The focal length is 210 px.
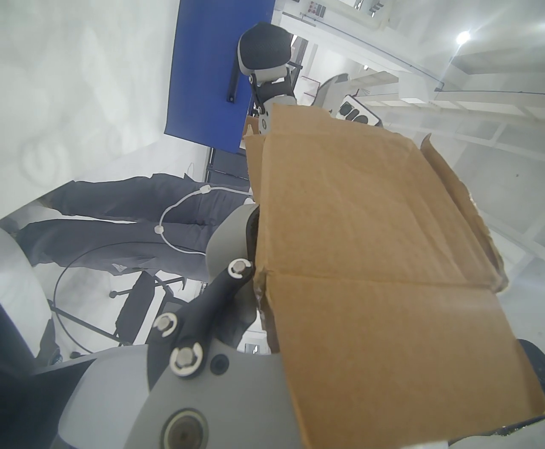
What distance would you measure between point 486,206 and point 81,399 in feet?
18.569

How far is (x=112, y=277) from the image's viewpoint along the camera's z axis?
169.5 cm

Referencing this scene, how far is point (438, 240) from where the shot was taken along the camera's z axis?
7.9 centimetres

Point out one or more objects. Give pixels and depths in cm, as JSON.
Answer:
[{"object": "broad carton panel", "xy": [362, 237], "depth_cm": 7.6}]

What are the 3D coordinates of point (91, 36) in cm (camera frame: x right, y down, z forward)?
(-20.3, -22.0, 21.1)

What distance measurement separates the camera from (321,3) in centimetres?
413.0

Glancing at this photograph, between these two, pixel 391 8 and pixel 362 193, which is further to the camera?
pixel 391 8

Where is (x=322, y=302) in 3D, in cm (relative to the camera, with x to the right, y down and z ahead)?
(1.8, 2.4, 6.3)

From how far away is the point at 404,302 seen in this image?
6.4cm

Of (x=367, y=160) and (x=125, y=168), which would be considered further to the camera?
(x=125, y=168)

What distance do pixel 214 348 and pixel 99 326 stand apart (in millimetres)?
2136

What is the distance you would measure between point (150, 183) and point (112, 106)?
24.08 inches

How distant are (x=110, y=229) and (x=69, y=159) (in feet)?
1.991

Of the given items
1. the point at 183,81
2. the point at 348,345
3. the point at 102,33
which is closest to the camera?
the point at 348,345

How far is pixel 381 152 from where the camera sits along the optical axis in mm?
100

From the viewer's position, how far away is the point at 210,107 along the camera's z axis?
53.7 cm

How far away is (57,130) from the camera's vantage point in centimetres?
20.8

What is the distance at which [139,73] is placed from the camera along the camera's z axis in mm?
335
